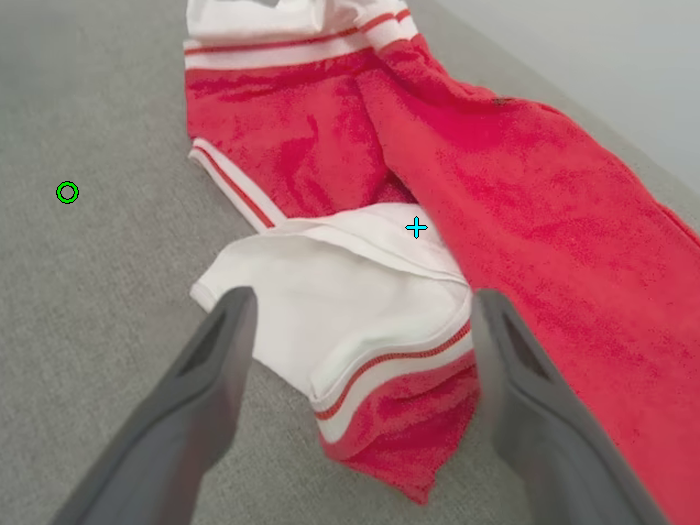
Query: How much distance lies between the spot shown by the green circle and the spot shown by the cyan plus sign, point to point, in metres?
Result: 0.163 metres
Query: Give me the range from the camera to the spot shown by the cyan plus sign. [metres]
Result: 0.214 metres
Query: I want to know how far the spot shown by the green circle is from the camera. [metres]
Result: 0.252 metres
